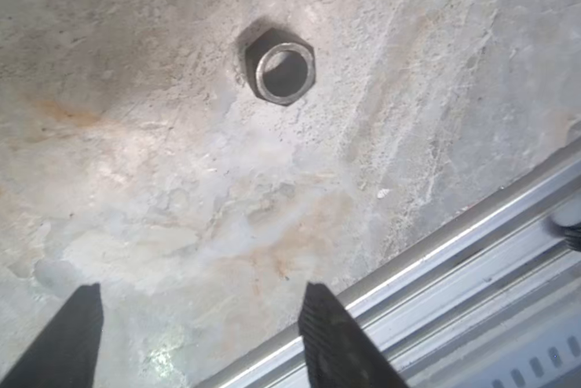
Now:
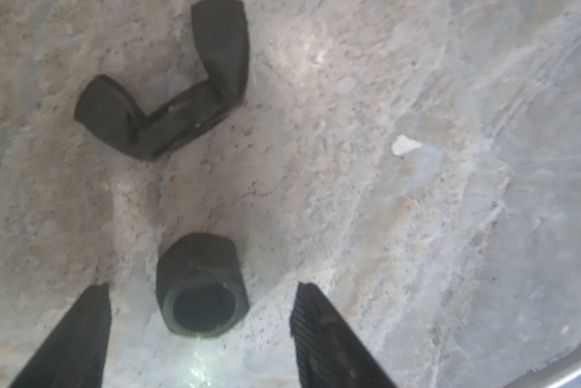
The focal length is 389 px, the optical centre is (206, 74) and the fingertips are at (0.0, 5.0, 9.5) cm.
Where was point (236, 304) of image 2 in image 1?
[307, 73]
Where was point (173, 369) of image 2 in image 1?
[239, 158]
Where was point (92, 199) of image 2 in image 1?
out of view
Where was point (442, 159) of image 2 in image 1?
out of view
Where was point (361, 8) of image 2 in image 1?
out of view
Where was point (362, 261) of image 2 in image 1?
[389, 71]
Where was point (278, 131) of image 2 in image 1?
out of view
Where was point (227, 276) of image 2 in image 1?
[304, 49]
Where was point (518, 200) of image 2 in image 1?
[501, 31]
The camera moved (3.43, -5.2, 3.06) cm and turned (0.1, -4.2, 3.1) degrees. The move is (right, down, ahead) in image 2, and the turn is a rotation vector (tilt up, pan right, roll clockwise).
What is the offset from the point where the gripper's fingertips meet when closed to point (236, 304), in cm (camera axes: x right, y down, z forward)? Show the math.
Match in image 1: (307, 73)
Lens distortion: small
Corrected for the turn = (307, 73) rotated by (-0.1, 4.2, -3.1) degrees = (338, 67)
Disparity in y = 67 - 304 = -237 px
Pixels from centre = 67 - 74 = -7 px
Depth = (focal length * move down - pixels from centre * move ahead) / disparity = (389 * (-5.2) - (-7) * 3.06) / (-237) = (-2022.8 - (-21.42)) / (-237) = -2001.38 / (-237) = 8.4 cm
Right of the camera: about 0.7 cm
Down from the camera: about 4.7 cm
From the fingertips = (right, down, depth) - fingertips = (0.7, 4.7, 8.4) - (0.0, 5.0, 9.5) = (0.7, -0.3, -1.1) cm
Would the fingertips close on that exact spot? yes
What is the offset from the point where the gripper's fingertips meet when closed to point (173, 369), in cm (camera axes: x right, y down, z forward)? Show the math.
Match in image 1: (239, 158)
Lens distortion: small
Corrected for the turn = (239, 158) rotated by (-0.1, 4.2, -3.1) degrees = (273, 157)
Disparity in y = 157 - 369 = -212 px
Pixels from centre = 157 - 74 = 83 px
Depth = (focal length * move down - pixels from centre * move ahead) / disparity = (389 * (-5.2) - 83 * 3.06) / (-212) = (-2022.8 - 253.98) / (-212) = -2276.78 / (-212) = 10.7 cm
Right of the camera: about -0.9 cm
Down from the camera: about 7.6 cm
From the fingertips = (right, down, depth) - fingertips = (-0.9, 7.6, 10.7) - (0.0, 5.0, 9.5) = (-0.9, 2.6, 1.2) cm
Would the fingertips close on that exact spot? no
